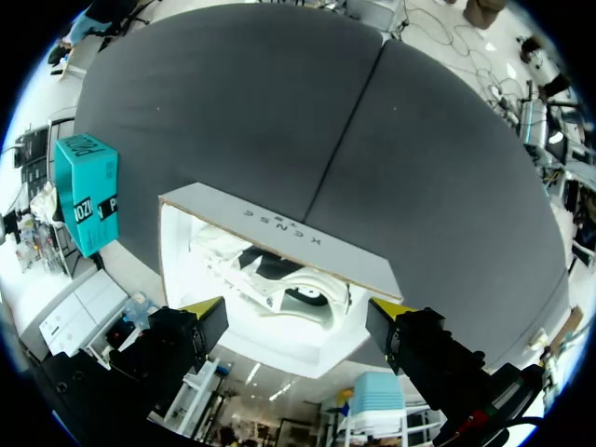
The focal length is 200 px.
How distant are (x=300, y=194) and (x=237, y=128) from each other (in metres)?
0.152

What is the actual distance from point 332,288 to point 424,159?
239 mm

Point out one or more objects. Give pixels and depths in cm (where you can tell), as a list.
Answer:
- white shoebox [280, 228]: 27.9 cm
- teal shoebox [88, 191]

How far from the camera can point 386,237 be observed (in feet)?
0.998

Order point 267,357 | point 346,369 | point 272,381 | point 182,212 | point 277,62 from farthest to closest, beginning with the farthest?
point 272,381 > point 346,369 > point 267,357 > point 182,212 > point 277,62

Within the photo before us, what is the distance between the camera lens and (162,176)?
334mm

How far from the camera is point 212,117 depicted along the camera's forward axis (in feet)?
0.905

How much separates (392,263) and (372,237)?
0.065m

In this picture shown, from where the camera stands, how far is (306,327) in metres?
0.269

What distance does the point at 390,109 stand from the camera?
0.229m

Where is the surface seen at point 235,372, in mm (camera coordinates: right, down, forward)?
(-886, 2000, 2104)

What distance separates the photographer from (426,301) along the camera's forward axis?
33.7cm

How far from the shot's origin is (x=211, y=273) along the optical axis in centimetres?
29.5

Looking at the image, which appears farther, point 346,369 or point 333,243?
point 346,369

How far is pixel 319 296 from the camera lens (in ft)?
1.015

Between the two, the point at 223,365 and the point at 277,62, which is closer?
the point at 277,62

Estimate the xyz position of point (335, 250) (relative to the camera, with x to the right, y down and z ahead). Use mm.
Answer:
(54, 31, 282)

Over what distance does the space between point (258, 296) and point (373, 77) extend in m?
0.367
